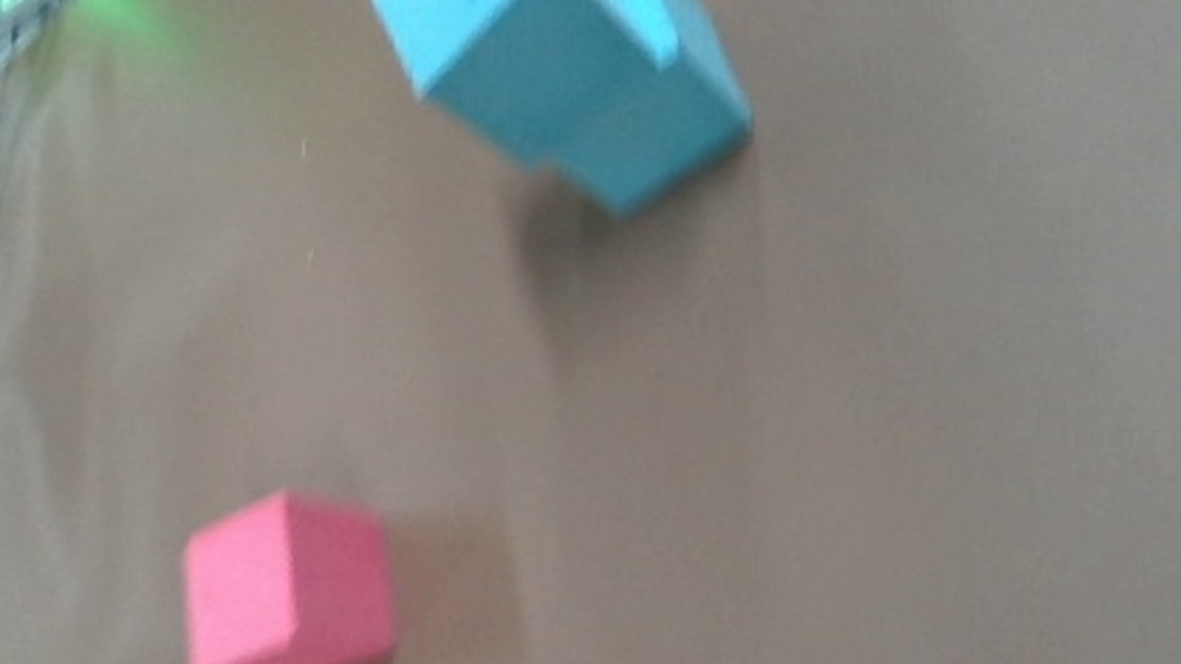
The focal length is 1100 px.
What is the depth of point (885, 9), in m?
0.383
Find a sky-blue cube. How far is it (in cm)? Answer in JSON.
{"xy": [509, 32], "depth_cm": 34.0}
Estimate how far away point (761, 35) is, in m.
0.413
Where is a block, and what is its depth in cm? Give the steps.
Location: (289, 597)
Endpoints: (188, 594), (389, 583)
Size in pixels = √((389 − 188)² + (594 − 583)²) = 201 px
True size ≈ 8.1 cm
Distance from the camera = focal length × true size ÷ size in pixels = 1100 × 8.1 ÷ 201 = 44.3 cm
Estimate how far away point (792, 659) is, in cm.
34.8
